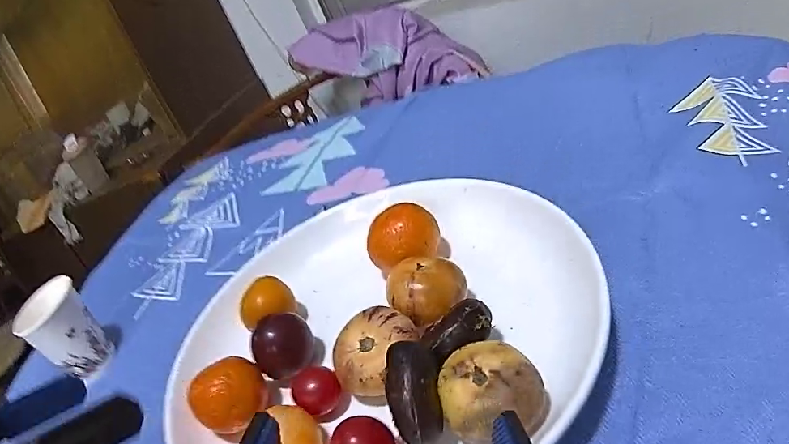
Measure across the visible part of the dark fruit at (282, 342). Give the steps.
True span: about 3.6 cm
Edges: (255, 361), (307, 326)
Apparent span = sqrt((307 - 255)^2 + (361 - 326)^2) = 63 px
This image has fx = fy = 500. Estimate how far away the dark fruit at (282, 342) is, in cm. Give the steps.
Distance from the camera = focal length * true span / apparent span = 500 * 3.6 / 63 = 28.6 cm
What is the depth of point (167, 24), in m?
1.081
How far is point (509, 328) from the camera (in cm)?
26.1
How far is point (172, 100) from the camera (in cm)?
112.8
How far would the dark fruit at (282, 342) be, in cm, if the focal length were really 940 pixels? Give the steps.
Distance from the camera = focal length * true span / apparent span = 940 * 3.6 / 63 = 53.7 cm
